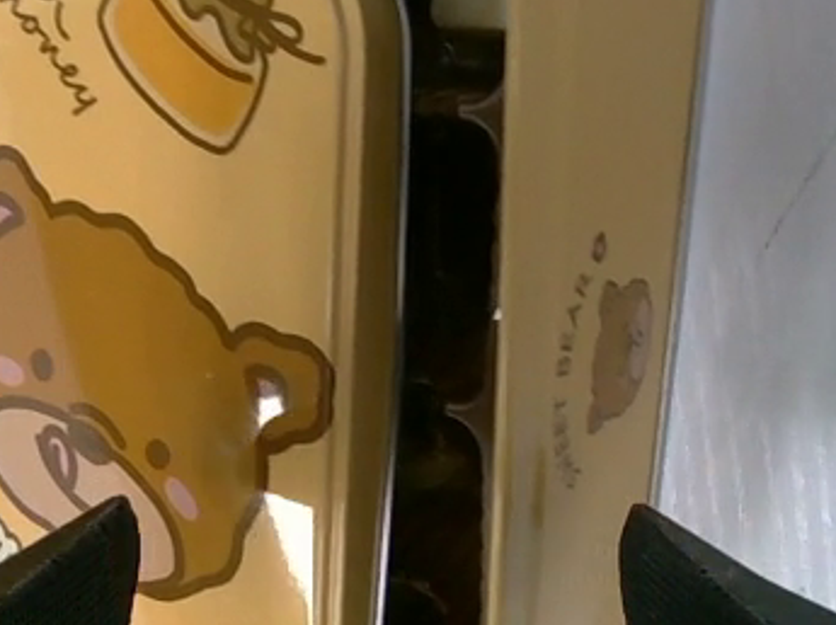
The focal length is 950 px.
**Question:** From the tips of the fingers, how far forward along the approach axis is the lid near [42, 173] in cm? Roughly is fine.
**Answer:** Around 4 cm

**Question:** Identify whether the lid near [42, 173] is left or right of the gripper in the image.
**Answer:** Left

